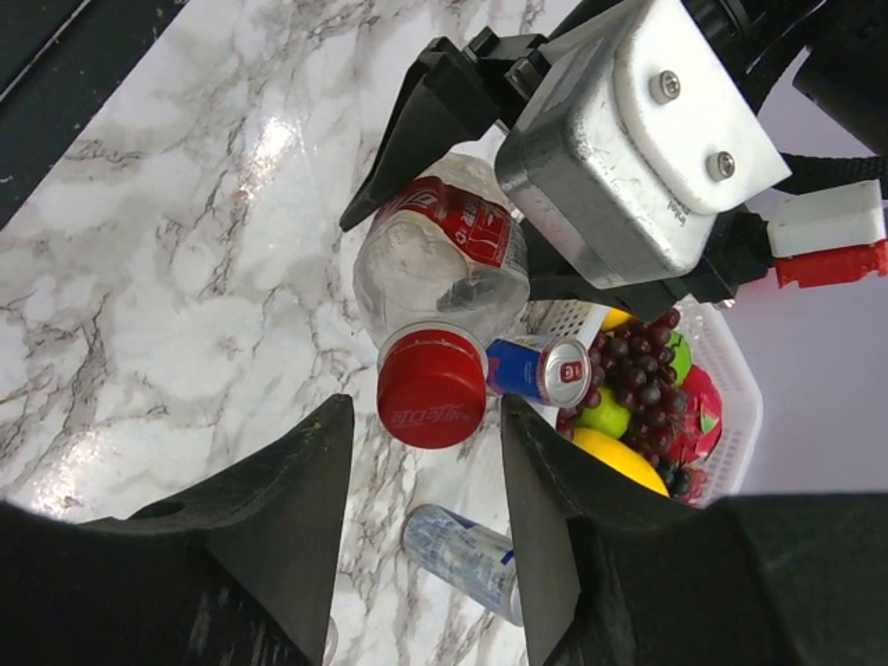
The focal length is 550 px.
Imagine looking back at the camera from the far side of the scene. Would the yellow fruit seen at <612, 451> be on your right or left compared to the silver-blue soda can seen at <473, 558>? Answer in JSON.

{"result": "left"}

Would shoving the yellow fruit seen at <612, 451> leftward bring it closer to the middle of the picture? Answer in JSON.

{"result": "yes"}

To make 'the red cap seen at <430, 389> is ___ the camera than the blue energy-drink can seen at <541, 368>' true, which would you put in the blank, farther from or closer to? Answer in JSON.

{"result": "closer to"}

